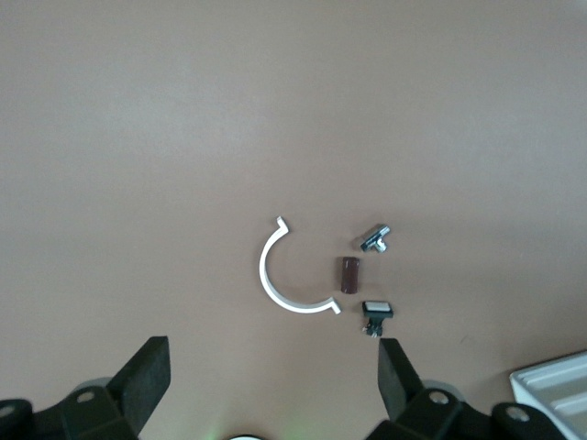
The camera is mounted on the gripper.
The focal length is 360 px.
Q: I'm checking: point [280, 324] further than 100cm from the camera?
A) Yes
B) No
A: B
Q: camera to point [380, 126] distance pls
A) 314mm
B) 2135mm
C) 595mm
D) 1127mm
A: C
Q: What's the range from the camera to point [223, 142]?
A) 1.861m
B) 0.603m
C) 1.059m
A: B
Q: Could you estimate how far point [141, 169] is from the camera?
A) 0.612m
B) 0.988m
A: A
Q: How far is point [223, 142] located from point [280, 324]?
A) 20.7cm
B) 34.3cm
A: B
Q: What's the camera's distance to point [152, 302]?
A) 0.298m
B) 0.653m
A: B
